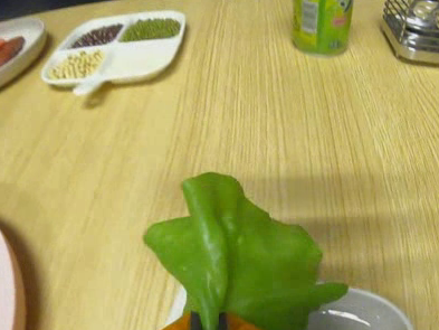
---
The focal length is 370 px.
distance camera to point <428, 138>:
10.9 inches
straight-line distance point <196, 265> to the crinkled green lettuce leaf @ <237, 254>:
0.7 inches
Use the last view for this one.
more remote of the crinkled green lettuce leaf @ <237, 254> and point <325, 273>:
point <325, 273>
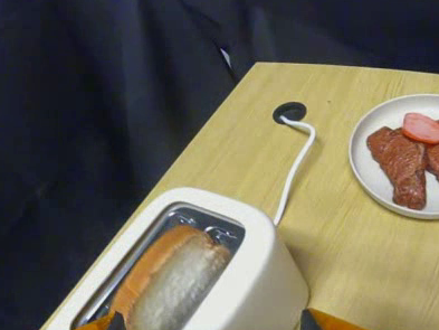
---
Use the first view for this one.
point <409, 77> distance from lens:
13.2 inches
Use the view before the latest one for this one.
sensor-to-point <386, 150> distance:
10.7 inches
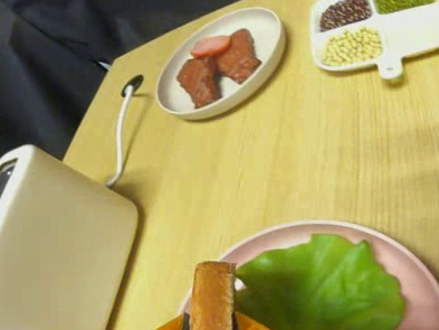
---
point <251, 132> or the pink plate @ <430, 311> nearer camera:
the pink plate @ <430, 311>
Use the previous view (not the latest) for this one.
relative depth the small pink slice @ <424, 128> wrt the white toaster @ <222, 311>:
8.1 inches
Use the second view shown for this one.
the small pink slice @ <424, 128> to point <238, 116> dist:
12.6 inches
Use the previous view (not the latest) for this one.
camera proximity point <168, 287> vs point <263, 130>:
point <168, 287>
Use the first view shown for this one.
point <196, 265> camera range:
5.8 inches
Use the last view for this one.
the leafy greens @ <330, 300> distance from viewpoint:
8.4 inches
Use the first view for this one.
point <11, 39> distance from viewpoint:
18.5 inches
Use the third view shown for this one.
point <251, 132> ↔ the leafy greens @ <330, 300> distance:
8.9 inches
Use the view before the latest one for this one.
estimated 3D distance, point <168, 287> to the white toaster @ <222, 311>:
1.5 inches
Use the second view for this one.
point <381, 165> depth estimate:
16.8 inches
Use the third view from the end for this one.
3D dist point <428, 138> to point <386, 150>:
1.9 inches
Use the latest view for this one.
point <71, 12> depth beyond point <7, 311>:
24.3 inches
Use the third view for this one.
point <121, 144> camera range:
20.0 inches
